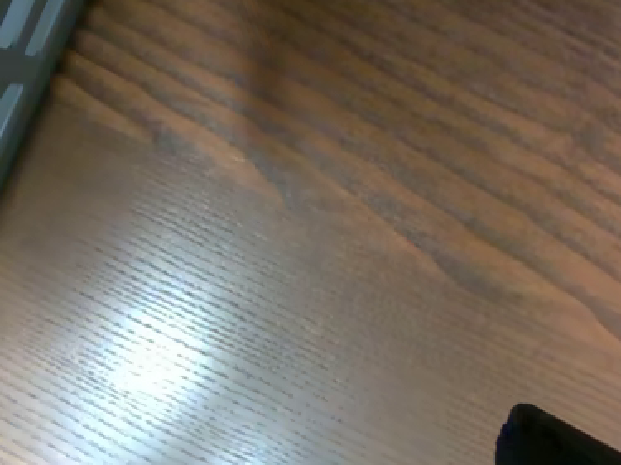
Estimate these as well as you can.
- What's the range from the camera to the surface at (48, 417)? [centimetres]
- 23.1 centimetres
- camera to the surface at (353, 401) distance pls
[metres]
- 0.236 metres
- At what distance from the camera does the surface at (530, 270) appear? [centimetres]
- 23.0 centimetres
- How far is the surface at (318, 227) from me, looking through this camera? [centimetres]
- 22.3 centimetres
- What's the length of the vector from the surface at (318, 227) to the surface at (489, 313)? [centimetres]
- 7.9 centimetres
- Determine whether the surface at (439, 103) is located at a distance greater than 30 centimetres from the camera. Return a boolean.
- false
